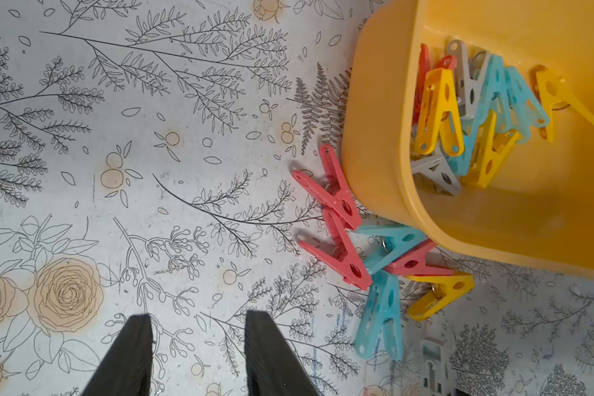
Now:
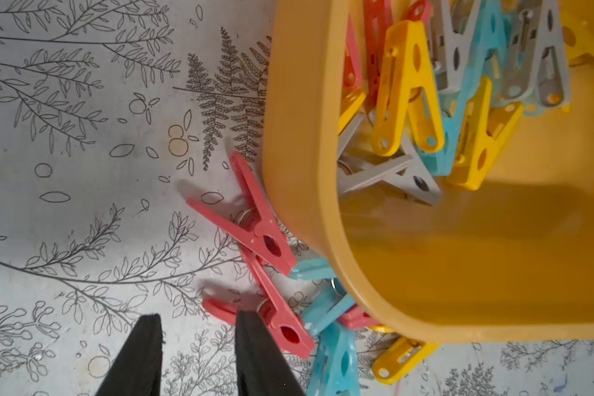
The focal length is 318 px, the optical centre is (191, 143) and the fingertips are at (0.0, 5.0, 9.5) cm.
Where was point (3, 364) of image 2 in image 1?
[174, 264]
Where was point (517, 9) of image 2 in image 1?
[515, 66]
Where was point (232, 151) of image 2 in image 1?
[320, 144]
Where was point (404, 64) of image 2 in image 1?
[438, 96]
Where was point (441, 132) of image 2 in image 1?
[462, 143]
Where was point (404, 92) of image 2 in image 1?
[438, 114]
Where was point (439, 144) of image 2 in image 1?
[460, 151]
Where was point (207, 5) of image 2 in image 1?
[310, 48]
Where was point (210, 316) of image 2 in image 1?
[300, 254]
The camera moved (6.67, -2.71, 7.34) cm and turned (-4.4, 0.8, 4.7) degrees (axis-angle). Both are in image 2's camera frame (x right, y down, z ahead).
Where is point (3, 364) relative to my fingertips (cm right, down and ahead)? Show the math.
In image 1: (174, 264)
Lens distortion: small
Without the rotation = (174, 264) rotated by (4.4, -0.8, -4.7) degrees = (179, 238)
Disparity in x = 179 − 3 = 176 px
Pixels from centre = 179 − 191 = -12 px
Depth = (focal length × move right − pixels from centre × move ahead) / disparity = (318 × 6.67 − (-12) × 7.34) / 176 = (2121.06 − (-88.08)) / 176 = 2209.14 / 176 = 12.6 cm
Right of the camera ≈ -7.5 cm
Down from the camera ≈ 8.2 cm
From the fingertips = (right, down, depth) − fingertips = (-7.5, 8.2, 12.6) − (0.0, 5.0, 9.5) = (-7.5, 3.2, 3.1) cm
Between the fingers? no
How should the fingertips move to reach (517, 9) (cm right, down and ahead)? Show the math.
In image 1: (515, 66)
Lens distortion: small
Without the rotation = (515, 66) rotated by (4.4, -0.8, -4.7) degrees = (506, 14)
Disparity in x = 506 − 517 = -11 px
Pixels from centre = 506 − 191 = 315 px
Depth = (focal length × move right − pixels from centre × move ahead) / disparity = (318 × 6.67 − 315 × 7.34) / (-11) = (2121.06 − 2312.1) / (-11) = -191.04 / (-11) = 17.4 cm
Right of the camera ≈ 17.9 cm
Down from the camera ≈ -6.9 cm
From the fingertips = (right, down, depth) − fingertips = (17.9, -6.9, 17.4) − (0.0, 5.0, 9.5) = (17.9, -11.9, 7.9) cm
Between the fingers? no
